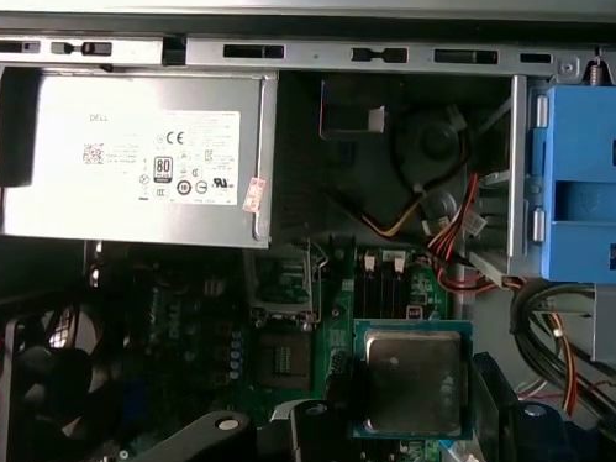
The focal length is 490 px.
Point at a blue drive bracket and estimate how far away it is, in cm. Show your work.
Pixel: (590, 151)
Edge pixels: (597, 87), (597, 283)
Span in the image = 283 - 87 = 196 px
Real span ≈ 8.1 cm
Distance = focal length × real span / span in the image = 490 × 8.1 / 196 = 20.2 cm
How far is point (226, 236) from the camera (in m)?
0.221
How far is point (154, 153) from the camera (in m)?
0.224
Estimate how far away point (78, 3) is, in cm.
21.2
